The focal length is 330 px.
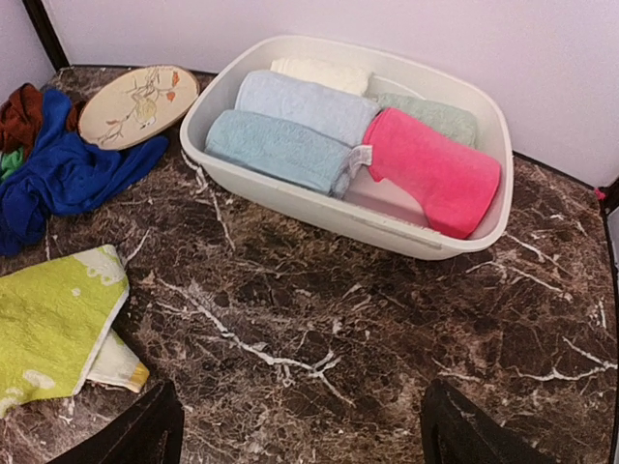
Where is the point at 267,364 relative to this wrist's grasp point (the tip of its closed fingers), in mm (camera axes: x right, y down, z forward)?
(-31, 70, 194)

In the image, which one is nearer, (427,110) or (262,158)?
(262,158)

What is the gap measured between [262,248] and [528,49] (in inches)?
16.96

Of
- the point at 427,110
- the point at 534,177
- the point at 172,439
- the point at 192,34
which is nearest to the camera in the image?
the point at 172,439

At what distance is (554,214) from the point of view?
38.1 centimetres

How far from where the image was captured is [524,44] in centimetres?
31.8

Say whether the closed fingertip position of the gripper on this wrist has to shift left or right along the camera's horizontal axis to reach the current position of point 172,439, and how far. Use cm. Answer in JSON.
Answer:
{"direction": "left", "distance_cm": 4.0}

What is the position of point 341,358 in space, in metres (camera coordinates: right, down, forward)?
(0.039, 0.117, 0.292)

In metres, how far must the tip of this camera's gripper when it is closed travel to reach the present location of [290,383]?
0.205

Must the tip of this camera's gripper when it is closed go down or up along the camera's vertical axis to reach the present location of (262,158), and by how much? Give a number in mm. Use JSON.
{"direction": "up", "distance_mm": 127}

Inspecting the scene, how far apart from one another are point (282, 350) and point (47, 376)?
0.237 m

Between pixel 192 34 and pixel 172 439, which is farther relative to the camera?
pixel 192 34

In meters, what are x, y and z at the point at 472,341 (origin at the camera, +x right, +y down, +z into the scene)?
(0.178, 0.112, 0.298)

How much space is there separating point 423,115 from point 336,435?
1.214 feet

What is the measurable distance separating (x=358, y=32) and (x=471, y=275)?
35.1 centimetres

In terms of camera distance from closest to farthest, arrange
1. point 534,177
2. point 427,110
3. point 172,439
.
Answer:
1. point 172,439
2. point 427,110
3. point 534,177

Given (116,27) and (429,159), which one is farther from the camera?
(116,27)

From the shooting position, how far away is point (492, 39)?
1.092 feet

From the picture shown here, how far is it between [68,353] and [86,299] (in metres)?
0.059

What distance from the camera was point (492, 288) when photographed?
32.7 centimetres

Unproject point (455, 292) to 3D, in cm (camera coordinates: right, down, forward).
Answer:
(16.6, 6.4, 32.5)

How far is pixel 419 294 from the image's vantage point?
32.4 centimetres

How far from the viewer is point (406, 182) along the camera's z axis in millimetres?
354

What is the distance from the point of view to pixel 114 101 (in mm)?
455

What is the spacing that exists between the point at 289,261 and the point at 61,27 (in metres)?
0.726

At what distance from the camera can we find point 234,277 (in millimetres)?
330

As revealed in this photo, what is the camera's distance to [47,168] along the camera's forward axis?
370 millimetres
